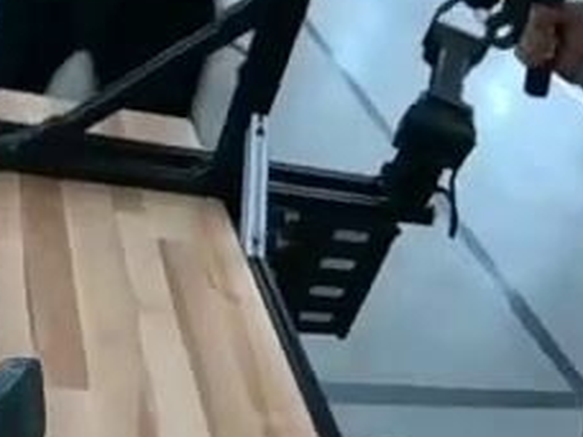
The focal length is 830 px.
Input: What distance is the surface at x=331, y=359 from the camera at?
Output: about 230.6 cm
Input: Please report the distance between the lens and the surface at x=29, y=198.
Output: about 82.5 cm
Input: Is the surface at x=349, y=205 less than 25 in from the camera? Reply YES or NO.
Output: NO
